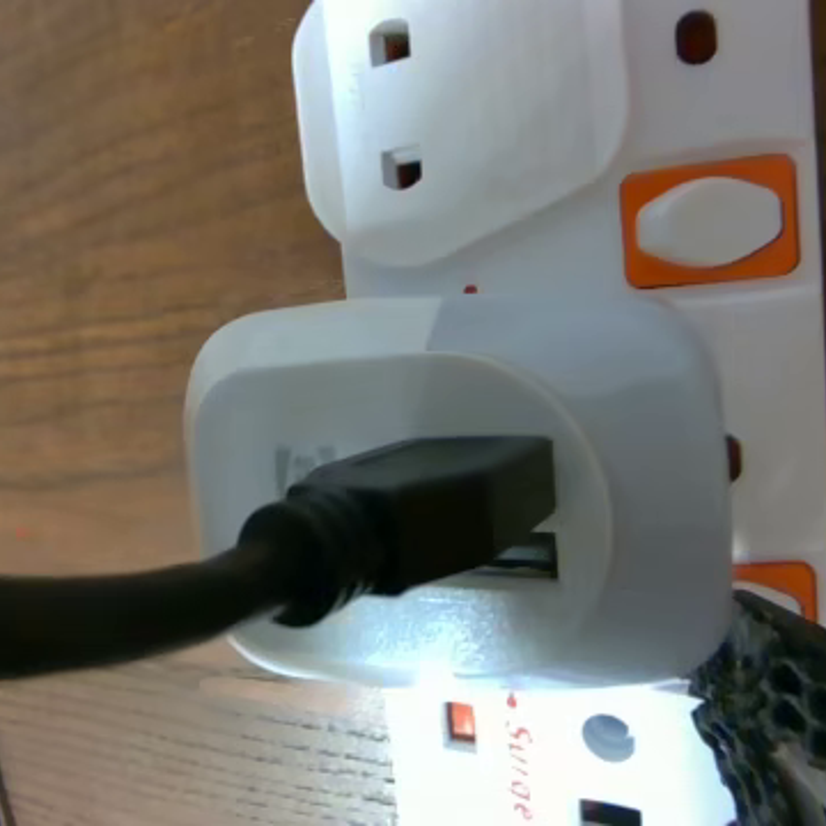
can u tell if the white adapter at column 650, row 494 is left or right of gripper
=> It's right for the white adapter at column 650, row 494.
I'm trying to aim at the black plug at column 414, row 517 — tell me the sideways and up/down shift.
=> Adjust 0.008 m right and 0.042 m up.
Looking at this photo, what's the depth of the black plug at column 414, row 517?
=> Somewhere near 0.053 m.
